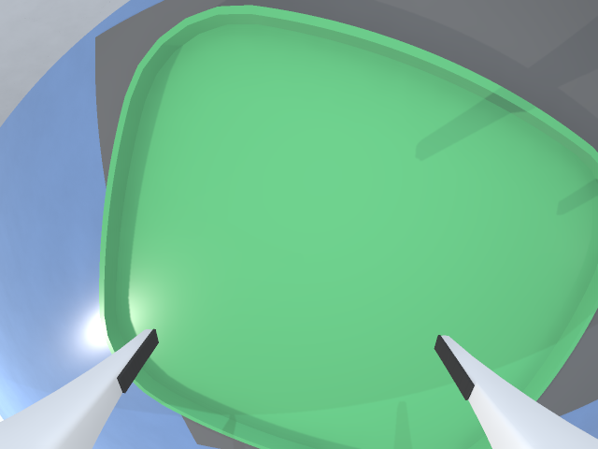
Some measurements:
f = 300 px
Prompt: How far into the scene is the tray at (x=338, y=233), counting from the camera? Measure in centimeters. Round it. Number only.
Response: 15

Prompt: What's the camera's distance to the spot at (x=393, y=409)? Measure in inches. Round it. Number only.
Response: 7

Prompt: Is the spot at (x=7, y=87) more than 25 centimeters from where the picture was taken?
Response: Yes.

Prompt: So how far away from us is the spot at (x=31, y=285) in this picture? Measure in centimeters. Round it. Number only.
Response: 22

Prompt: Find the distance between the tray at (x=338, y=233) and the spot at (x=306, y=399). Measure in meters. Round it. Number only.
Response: 0.12

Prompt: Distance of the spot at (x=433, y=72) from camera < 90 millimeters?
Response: No.

